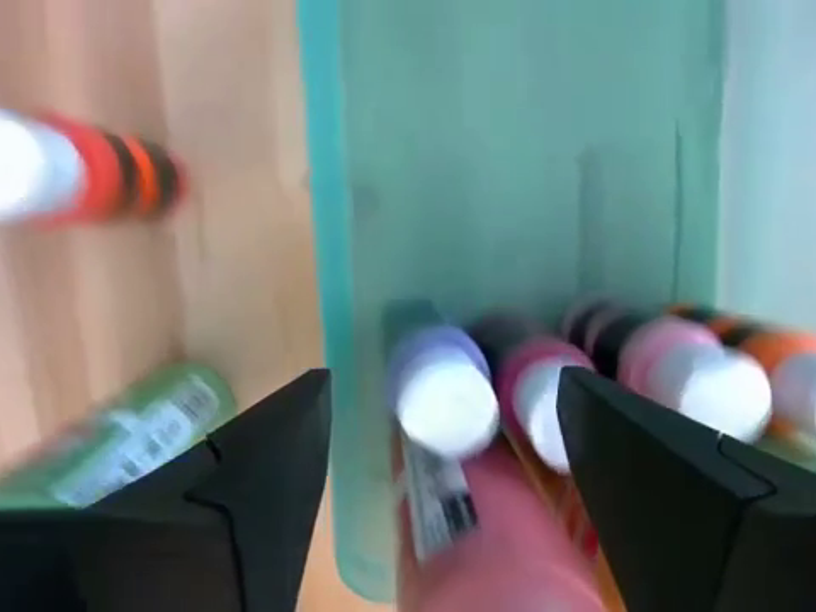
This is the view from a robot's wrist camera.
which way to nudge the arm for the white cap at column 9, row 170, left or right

Left.

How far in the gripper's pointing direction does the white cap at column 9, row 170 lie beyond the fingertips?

4.5cm.

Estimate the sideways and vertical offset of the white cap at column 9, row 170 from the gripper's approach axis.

Left by 11.0cm, then up by 3.8cm.

